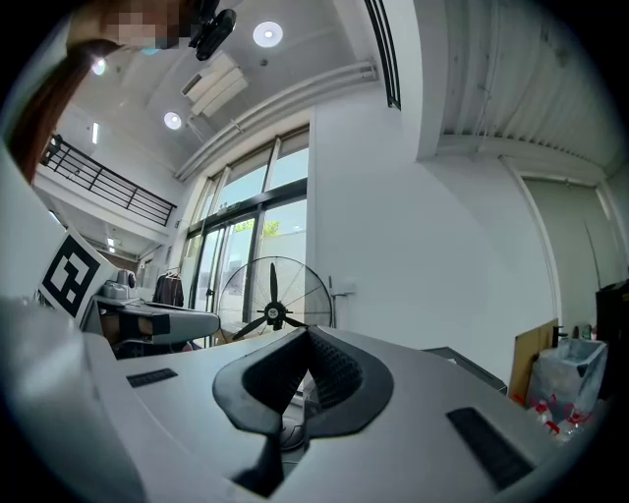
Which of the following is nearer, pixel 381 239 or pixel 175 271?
pixel 381 239

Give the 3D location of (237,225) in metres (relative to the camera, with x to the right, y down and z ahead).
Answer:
(-1.244, -0.465, 2.303)

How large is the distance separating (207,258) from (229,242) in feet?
1.99

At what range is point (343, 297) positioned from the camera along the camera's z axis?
1.06 metres

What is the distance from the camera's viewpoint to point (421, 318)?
2.667 ft

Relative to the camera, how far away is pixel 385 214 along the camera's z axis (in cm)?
110.5

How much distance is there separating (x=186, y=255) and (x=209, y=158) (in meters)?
2.49

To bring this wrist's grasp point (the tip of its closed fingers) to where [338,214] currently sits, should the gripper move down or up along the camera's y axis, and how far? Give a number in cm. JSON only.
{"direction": "up", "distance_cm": 39.3}

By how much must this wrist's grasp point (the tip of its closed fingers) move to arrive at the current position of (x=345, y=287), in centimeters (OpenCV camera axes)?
(25.5, 20.1, 97.0)

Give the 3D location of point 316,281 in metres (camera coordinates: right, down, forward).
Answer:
(0.033, 0.194, 1.011)

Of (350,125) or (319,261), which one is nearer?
(319,261)

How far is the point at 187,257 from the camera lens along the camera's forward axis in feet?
9.11

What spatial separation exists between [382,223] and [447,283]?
0.65 meters

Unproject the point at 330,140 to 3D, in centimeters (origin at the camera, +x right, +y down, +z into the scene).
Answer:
(23.3, -140.8, 159.4)

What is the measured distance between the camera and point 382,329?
0.89 metres

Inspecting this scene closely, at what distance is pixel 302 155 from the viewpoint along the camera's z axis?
2154 millimetres

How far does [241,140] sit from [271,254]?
9.106 feet

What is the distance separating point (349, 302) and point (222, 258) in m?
2.08

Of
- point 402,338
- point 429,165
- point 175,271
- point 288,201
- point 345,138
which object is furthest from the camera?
point 175,271

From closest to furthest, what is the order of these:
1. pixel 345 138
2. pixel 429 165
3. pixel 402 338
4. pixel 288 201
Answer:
pixel 402 338
pixel 429 165
pixel 345 138
pixel 288 201

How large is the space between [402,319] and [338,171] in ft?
4.73

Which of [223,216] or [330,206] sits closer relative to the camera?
[330,206]

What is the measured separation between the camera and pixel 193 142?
2.80 metres

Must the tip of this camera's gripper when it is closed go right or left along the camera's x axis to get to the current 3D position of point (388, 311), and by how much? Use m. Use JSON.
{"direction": "right", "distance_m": 0.530}

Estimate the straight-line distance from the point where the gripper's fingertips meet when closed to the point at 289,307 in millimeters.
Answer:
993

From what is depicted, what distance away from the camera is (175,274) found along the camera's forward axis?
85.01 inches

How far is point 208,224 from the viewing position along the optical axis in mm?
2594
